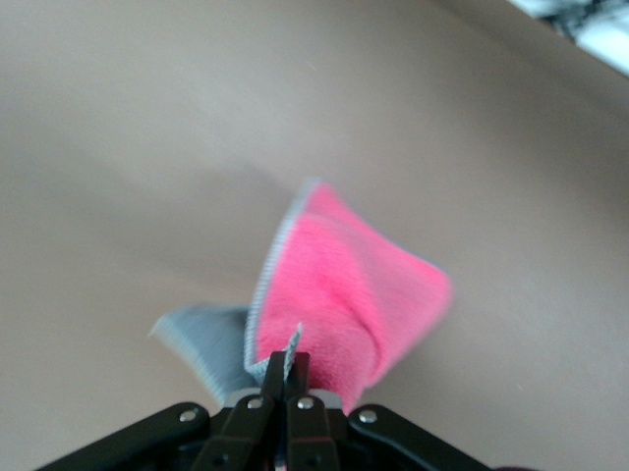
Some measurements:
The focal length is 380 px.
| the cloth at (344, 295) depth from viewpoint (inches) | 8.1 |
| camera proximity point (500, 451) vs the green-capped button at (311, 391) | not found |
